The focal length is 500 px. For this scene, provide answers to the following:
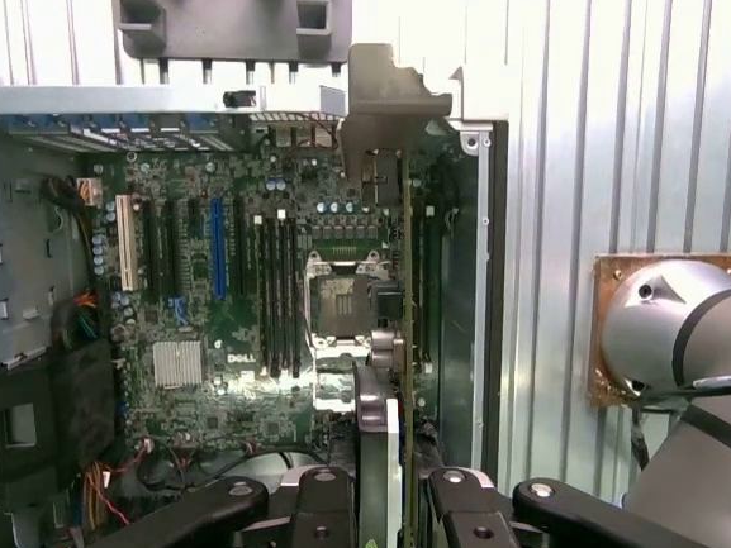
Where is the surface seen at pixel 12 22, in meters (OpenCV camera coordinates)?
(-0.317, -0.226, 0.442)

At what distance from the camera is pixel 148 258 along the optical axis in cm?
45.6

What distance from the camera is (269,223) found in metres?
0.46

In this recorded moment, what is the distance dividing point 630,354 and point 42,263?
523mm

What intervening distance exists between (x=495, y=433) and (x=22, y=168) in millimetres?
392

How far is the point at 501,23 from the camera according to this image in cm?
47.7

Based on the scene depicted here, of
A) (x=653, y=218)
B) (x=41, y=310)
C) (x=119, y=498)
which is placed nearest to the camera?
(x=41, y=310)

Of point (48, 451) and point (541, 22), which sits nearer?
point (48, 451)

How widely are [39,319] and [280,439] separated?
0.782 feet

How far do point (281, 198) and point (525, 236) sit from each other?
243mm

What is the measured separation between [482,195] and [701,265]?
30.1 centimetres

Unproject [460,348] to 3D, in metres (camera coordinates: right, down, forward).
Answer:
(0.078, 0.062, 0.413)

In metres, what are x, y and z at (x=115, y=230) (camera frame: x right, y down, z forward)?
(-0.227, -0.039, 0.448)

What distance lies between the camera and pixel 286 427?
0.49 m

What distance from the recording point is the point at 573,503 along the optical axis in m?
0.09

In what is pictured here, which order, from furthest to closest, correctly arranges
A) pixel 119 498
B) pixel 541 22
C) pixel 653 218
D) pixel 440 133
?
1. pixel 653 218
2. pixel 541 22
3. pixel 119 498
4. pixel 440 133

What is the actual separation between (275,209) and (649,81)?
0.38 metres

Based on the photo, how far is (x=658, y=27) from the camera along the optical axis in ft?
1.60

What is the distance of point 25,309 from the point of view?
1.191 ft

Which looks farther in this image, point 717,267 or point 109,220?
point 717,267

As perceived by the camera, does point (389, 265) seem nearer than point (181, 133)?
No

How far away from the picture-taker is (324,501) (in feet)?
0.31

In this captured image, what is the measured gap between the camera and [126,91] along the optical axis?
0.983 feet
